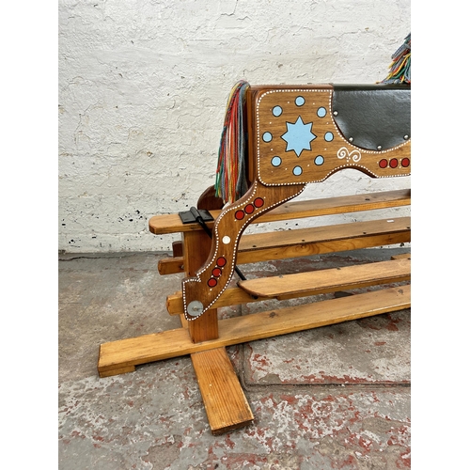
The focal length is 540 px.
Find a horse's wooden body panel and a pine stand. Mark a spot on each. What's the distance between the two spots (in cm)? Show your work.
Horse's wooden body panel: pixel (289, 167), depth ≈ 108.2 cm
Pine stand: pixel (289, 286), depth ≈ 116.6 cm
Gap across the image ≈ 24.6 cm
Depth gap = 116.6 − 108.2 = 8.4 cm
Total distance = √(gap across the image² + depth gap²) = √(24.6² + 8.4²) = 26.0 cm
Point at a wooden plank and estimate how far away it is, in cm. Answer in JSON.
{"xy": [250, 328], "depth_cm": 125.4}
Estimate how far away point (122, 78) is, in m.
1.647
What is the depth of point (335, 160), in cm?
110.1
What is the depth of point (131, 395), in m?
1.088
